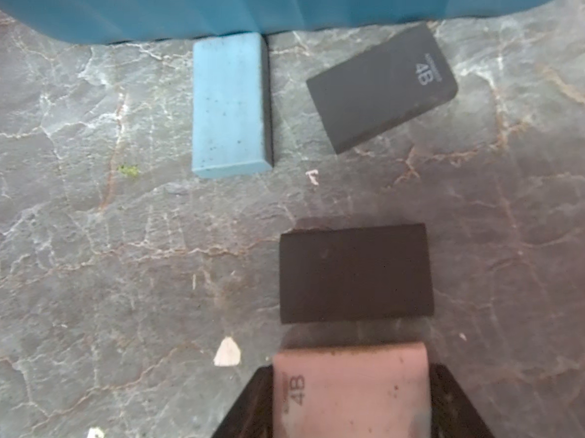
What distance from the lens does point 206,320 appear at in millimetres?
116

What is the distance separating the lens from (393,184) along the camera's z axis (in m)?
0.105

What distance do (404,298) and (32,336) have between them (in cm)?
12.6

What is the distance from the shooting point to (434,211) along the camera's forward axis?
0.329 feet

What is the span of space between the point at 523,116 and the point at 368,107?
5.2 centimetres

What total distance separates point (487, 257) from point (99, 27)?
5.80 inches

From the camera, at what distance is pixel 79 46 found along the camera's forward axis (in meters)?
0.148

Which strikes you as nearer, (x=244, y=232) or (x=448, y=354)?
(x=448, y=354)

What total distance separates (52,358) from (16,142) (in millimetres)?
78

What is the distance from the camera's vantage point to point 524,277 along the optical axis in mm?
90

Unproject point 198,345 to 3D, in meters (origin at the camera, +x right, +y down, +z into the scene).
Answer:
(-0.029, 0.037, 0.116)

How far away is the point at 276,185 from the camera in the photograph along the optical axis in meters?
0.117

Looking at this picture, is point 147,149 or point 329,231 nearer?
point 329,231

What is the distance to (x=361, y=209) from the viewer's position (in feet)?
0.352

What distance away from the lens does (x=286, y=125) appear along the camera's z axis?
11.9cm

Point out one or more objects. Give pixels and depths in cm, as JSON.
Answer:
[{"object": "pink eraser", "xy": [349, 407], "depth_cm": 9.0}]

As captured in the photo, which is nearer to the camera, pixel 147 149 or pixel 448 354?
pixel 448 354

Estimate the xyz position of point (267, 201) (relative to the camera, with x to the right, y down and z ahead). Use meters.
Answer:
(-0.008, -0.006, 0.117)
